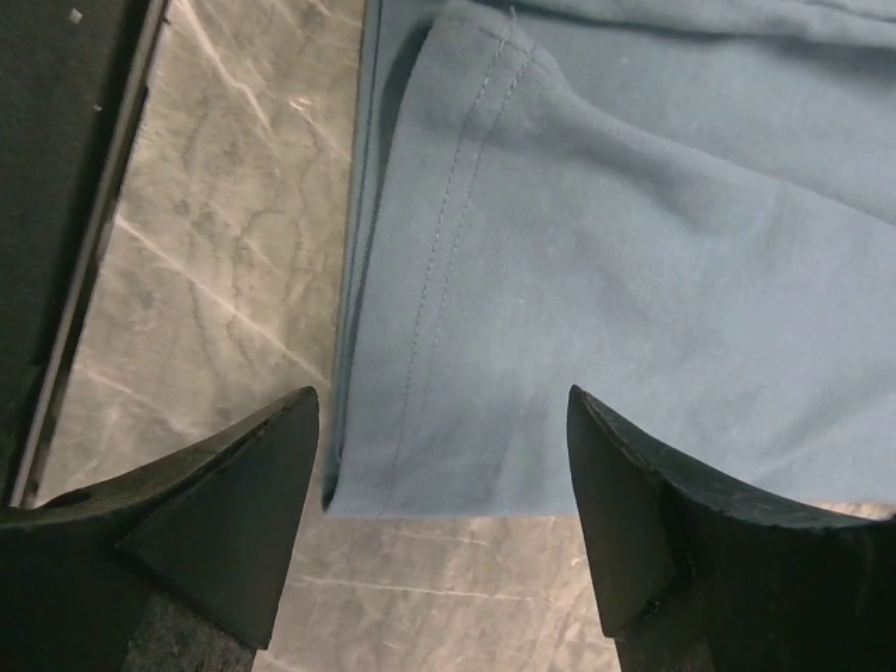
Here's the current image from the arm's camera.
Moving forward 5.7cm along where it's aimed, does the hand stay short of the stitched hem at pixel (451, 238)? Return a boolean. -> False
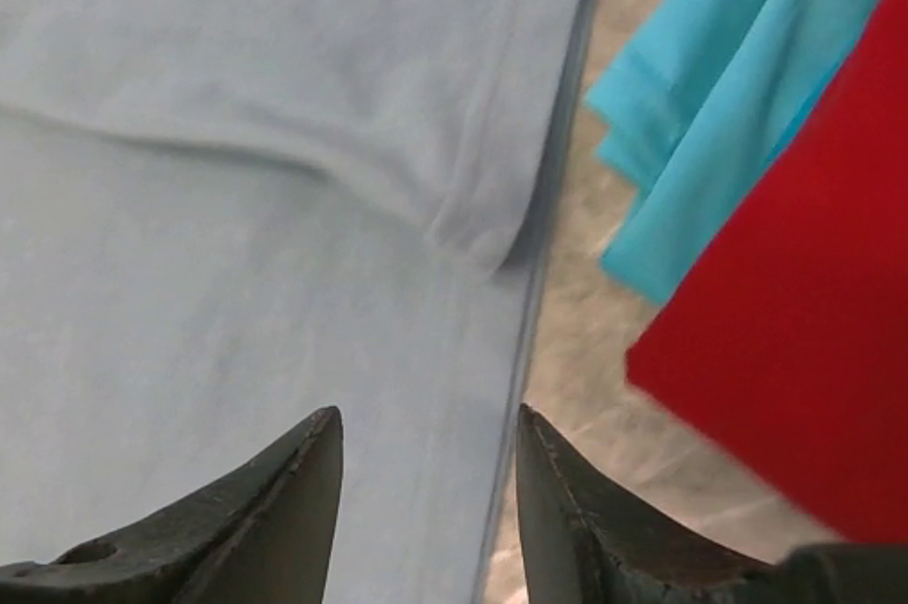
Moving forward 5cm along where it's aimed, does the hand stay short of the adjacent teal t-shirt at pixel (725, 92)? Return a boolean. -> True
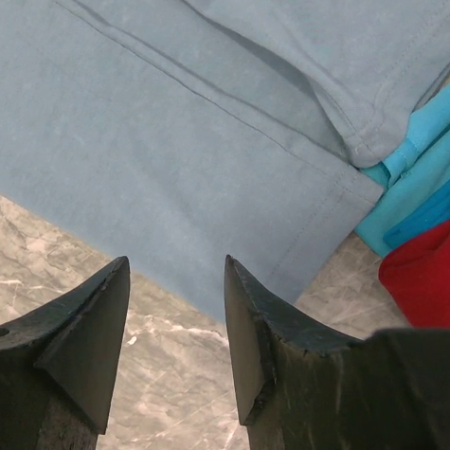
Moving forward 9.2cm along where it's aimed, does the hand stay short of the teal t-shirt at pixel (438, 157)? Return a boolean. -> False
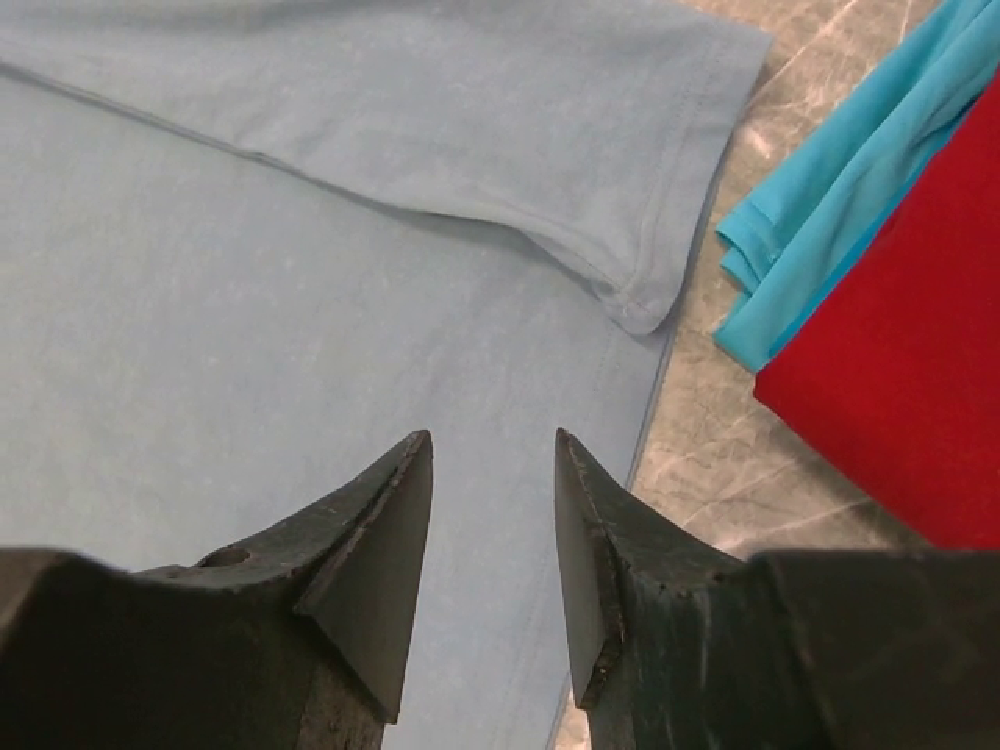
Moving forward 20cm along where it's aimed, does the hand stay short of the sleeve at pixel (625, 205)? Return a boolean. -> False
